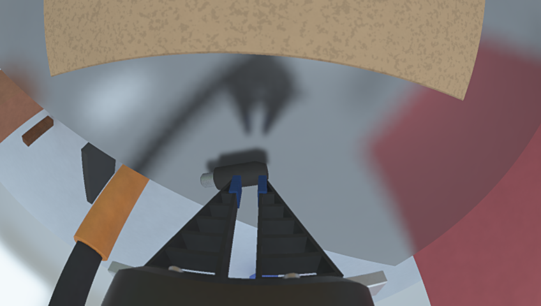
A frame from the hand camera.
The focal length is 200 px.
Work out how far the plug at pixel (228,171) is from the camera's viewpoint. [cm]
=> about 14.8 cm
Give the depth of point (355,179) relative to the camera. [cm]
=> about 17.0 cm
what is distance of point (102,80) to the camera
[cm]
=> about 11.5 cm
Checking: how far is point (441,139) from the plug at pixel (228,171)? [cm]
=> about 19.4 cm
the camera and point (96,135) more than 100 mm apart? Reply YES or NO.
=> YES
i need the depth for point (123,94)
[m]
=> about 0.123 m
